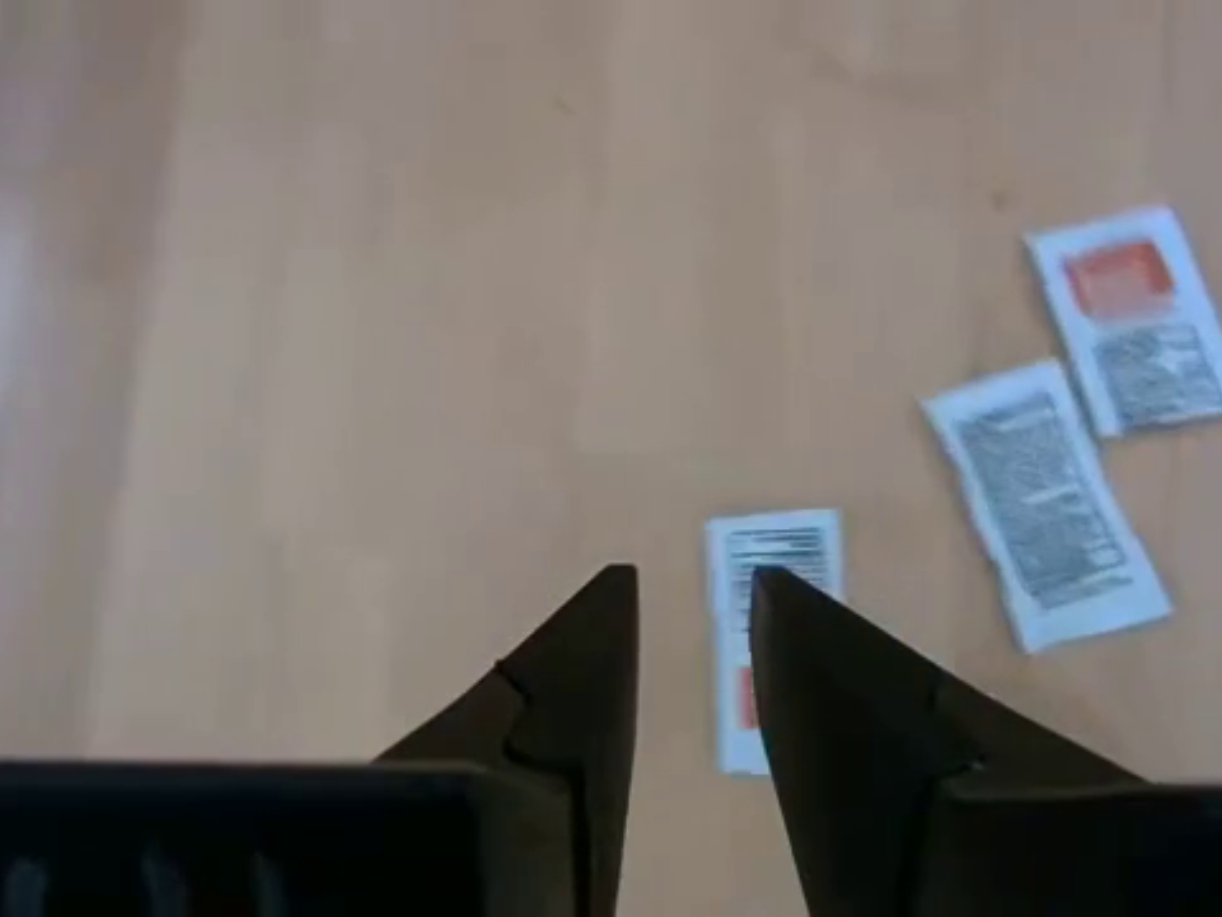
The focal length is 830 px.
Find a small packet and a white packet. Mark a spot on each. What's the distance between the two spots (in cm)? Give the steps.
Small packet: pixel (1083, 589), depth: about 18.9 cm
White packet: pixel (777, 538), depth: about 20.5 cm
Offset in the image plane: about 6.8 cm
Depth offset = 20.5 - 18.9 = 1.6 cm
Distance = sqrt(offset in the image plane^2 + depth offset^2) = sqrt(6.8^2 + 1.6^2) = 7.0 cm
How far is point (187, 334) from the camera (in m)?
0.249
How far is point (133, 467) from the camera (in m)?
0.246
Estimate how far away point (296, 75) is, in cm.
25.4
